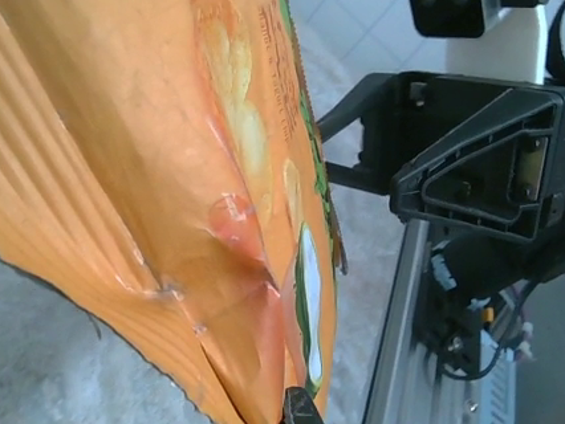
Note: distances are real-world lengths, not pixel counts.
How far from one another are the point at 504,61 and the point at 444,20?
0.117ft

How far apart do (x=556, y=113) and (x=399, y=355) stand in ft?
0.765

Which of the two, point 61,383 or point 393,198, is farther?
point 61,383

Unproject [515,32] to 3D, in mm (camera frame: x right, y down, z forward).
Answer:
(108, -83, 247)

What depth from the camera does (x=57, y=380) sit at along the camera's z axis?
241 mm

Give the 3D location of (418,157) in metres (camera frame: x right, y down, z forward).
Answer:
(0.052, -0.021, 0.204)

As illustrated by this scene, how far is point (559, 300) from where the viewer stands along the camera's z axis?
0.624 metres

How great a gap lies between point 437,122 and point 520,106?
0.192ft

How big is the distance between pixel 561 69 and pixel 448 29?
0.082 metres

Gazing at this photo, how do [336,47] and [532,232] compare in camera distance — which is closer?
[532,232]

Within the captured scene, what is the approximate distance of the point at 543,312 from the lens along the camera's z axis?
1.915 feet

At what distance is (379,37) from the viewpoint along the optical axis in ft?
2.327

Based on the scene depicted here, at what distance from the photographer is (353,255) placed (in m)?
0.436

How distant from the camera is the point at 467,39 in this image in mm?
264

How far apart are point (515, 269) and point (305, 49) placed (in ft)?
1.107

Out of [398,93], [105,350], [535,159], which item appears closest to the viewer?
[535,159]

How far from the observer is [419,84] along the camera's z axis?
0.925 feet

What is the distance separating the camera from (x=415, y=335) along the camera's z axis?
424mm

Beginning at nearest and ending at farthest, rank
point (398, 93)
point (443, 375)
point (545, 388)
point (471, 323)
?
point (398, 93) < point (443, 375) < point (471, 323) < point (545, 388)

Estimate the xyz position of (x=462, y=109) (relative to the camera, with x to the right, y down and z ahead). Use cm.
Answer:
(8.7, -5.0, 25.8)

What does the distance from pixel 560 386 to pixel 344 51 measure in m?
0.490

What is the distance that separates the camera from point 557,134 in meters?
0.221

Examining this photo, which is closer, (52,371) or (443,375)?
(52,371)
